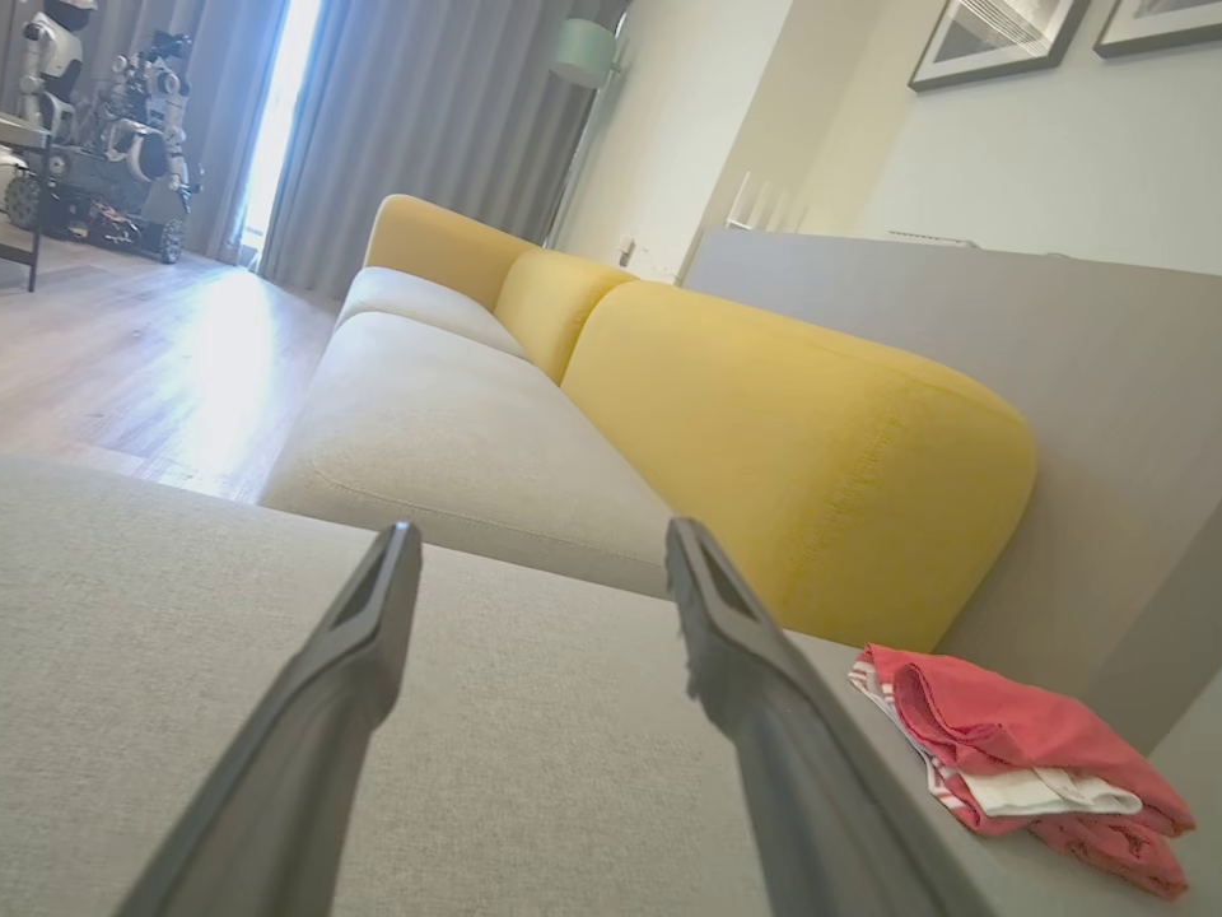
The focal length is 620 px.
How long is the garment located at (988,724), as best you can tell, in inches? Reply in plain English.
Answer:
Along its longest axis, the garment located at (988,724) measures 8.5 in.
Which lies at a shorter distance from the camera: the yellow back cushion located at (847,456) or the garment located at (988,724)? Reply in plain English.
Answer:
The yellow back cushion located at (847,456) and the garment located at (988,724) differ in depth, and the closer of them is the garment.
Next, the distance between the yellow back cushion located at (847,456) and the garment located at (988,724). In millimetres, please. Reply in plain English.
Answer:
The garment located at (988,724) lies at a distance from the yellow back cushion located at (847,456) of about 388 mm.
